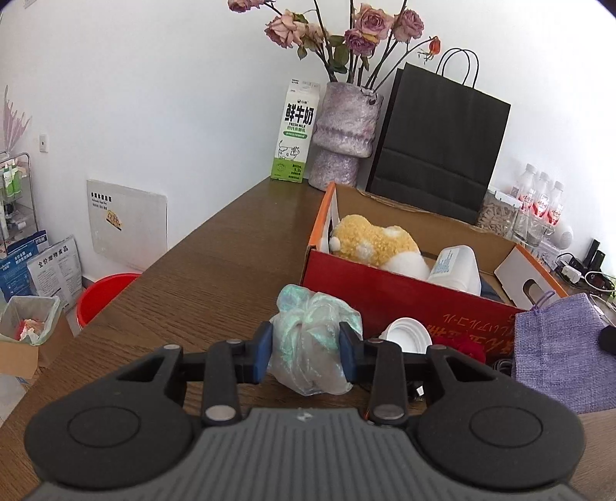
(1) How much deeper does the red cardboard box near 404,297 sit in the image than the iridescent plastic bag near 312,339?
Solution: Estimated 3.0 inches.
(2) How much deeper does the wooden worktop near 216,270 sit in the image than the white lid near 408,335?
Solution: Estimated 4.1 inches.
(3) How much deeper does the milk carton near 295,131 sit in the image than the white plastic container near 456,270?
Solution: Estimated 13.9 inches.
(4) How much deeper does the spot at 460,153 sit in the image than the yellow plush toy near 370,243?
Solution: Estimated 8.9 inches.
